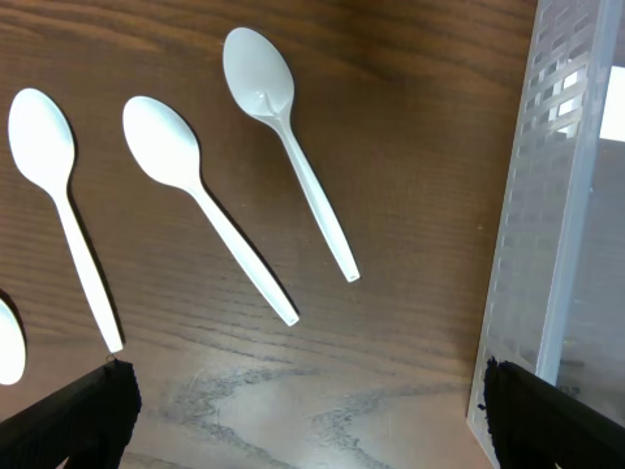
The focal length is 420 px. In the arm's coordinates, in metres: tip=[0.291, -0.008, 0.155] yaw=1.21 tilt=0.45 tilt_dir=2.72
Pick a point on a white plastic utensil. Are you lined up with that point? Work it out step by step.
White plastic utensil: pixel (41, 141)
Going straight down, the gripper lands at: (297, 289)
Gap right in the image ≈ -0.156 m
Gap up in the image ≈ 0.089 m
Image right, in the arm's axes = (cos(yaw), sin(yaw)) = (cos(1.21), sin(1.21)) = (0.353, 0.936)
Image up, in the arm's axes = (-sin(yaw), cos(yaw)) = (-0.936, 0.353)
Move = gap right × image right + gap up × image up = -0.156 × (0.353, 0.936) + 0.089 × (-0.936, 0.353) = (-0.138, -0.115) m
Target = tip + move = (0.291, -0.008) + (-0.138, -0.115) = (0.153, -0.123) m
Distance to move = √((-0.138)² + (-0.115)²) = 0.180 m
Lined up (within 0.02 m)? 0.180 ≥ 0.02, so no
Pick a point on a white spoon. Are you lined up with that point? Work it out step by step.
White spoon: pixel (160, 136)
Going straight down, the gripper lands at: (297, 289)
Gap right in the image ≈ -0.083 m
Gap up in the image ≈ 0.093 m
Image right, in the arm's axes = (cos(yaw), sin(yaw)) = (cos(1.21), sin(1.21)) = (0.353, 0.936)
Image up, in the arm's axes = (-sin(yaw), cos(yaw)) = (-0.936, 0.353)
Move = gap right × image right + gap up × image up = -0.083 × (0.353, 0.936) + 0.093 × (-0.936, 0.353) = (-0.116, -0.045) m
Target = tip + move = (0.291, -0.008) + (-0.116, -0.045) = (0.175, -0.053) m
Distance to move = √((-0.116)² + (-0.045)²) = 0.124 m
Lined up (within 0.02 m)? 0.124 ≥ 0.02, so no
